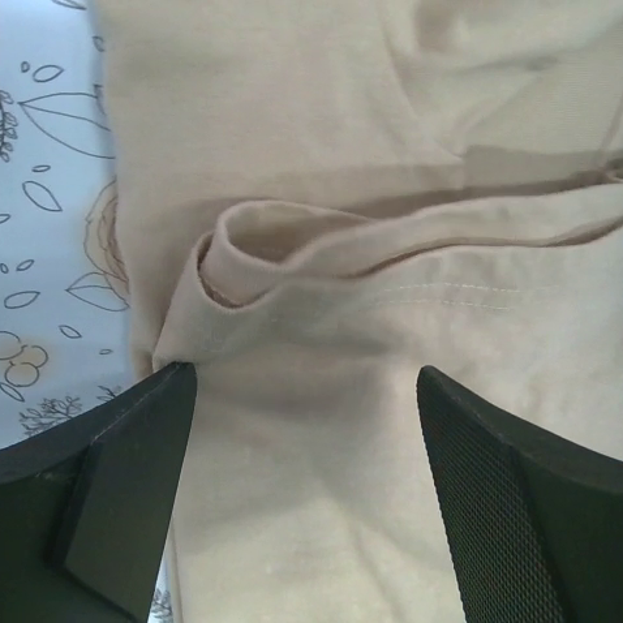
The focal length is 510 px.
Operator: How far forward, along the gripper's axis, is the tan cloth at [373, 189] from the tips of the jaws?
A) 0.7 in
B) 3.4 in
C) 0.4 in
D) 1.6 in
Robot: D)
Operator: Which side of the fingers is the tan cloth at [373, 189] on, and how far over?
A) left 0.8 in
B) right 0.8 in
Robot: B)
